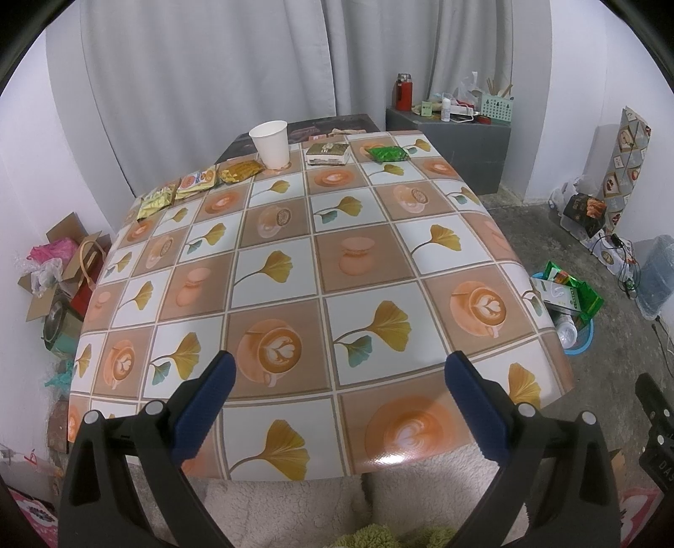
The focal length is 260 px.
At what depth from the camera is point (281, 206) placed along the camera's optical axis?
0.37m

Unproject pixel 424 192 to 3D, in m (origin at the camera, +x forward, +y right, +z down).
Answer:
(0.362, 0.131, -0.138)

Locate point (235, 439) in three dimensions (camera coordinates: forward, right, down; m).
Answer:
(0.168, -0.081, 0.124)

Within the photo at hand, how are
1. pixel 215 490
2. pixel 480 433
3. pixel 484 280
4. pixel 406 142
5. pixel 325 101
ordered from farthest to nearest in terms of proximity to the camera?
1. pixel 325 101
2. pixel 406 142
3. pixel 484 280
4. pixel 215 490
5. pixel 480 433

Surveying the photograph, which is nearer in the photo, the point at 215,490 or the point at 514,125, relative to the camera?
the point at 215,490

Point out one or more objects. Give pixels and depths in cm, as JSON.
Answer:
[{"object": "patterned table", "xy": [320, 270], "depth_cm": 27.6}, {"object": "white paper cup", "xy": [270, 142], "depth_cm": 41.3}, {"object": "small box", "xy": [327, 153], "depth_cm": 43.2}, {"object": "green wrapper", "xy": [388, 153], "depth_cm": 43.3}]

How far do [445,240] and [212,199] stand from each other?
398 mm

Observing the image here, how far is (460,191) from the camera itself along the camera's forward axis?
0.36 meters

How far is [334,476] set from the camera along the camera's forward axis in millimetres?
150

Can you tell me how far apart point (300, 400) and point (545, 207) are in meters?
1.60

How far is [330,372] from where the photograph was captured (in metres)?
0.20

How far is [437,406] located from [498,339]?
0.08 metres

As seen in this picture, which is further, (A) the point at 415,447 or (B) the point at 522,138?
(B) the point at 522,138

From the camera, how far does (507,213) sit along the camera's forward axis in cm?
105.7

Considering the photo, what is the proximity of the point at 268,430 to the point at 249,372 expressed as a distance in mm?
54

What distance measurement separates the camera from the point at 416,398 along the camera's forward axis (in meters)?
0.18

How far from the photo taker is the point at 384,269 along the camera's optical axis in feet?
0.88

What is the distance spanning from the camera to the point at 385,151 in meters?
0.43
